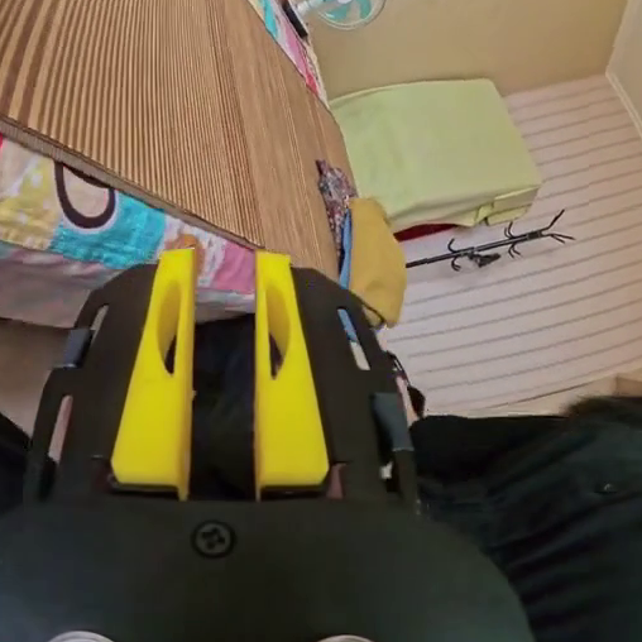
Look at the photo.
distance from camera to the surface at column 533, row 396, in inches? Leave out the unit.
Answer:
137.1
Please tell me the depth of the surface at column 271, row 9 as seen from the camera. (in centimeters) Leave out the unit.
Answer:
138.5
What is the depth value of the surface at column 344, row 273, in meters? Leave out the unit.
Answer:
1.344
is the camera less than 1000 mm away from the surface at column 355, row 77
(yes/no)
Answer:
No.
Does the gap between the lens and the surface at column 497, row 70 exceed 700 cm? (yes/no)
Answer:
No.
